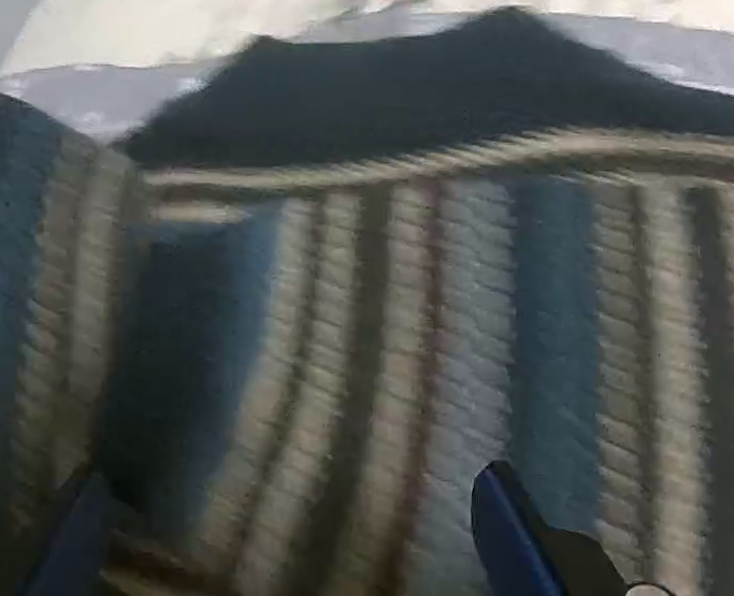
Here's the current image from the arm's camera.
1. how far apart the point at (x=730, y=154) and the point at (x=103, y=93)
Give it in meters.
About 0.341 m.
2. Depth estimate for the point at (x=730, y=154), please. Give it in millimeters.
About 194 mm.
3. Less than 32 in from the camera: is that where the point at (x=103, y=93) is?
Yes.
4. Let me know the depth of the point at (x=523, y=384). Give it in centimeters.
About 18.6 cm.
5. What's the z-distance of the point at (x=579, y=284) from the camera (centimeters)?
About 19.3 cm.
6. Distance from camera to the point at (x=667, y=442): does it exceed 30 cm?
No.
